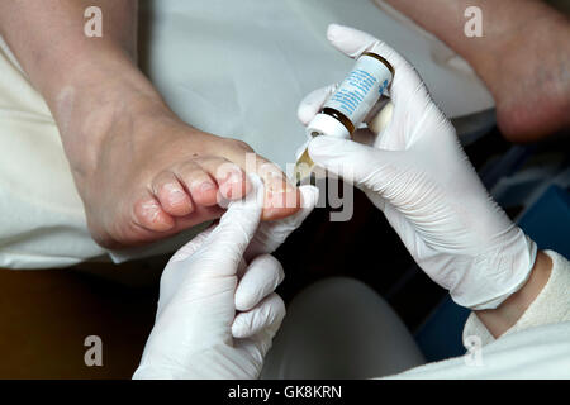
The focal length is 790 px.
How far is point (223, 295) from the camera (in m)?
0.438
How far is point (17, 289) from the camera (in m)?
0.581
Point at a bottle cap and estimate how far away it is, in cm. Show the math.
Position in the image: (327, 127)
Endpoints: (309, 124), (348, 132)
Size in pixels = √((348 - 309)² + (132 - 124)²) = 40 px
Actual size ≈ 2.3 cm
Depth = focal length · actual size / size in pixels = 790 · 2.3 / 40 = 45.4 cm
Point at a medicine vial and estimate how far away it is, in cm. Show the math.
Position in the image: (348, 104)
Endpoints: (295, 179), (384, 58)
Size in pixels = √((384 - 295)² + (179 - 58)²) = 150 px
Actual size ≈ 8.6 cm
Depth = focal length · actual size / size in pixels = 790 · 8.6 / 150 = 45.3 cm
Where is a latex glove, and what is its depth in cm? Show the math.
Position in the image: (426, 187)
Endpoints: (327, 33), (504, 299)
Size in pixels = √((504 - 327)² + (299 - 33)²) = 320 px
Actual size ≈ 19.1 cm
Depth = focal length · actual size / size in pixels = 790 · 19.1 / 320 = 47.2 cm
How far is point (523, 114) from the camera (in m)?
0.607
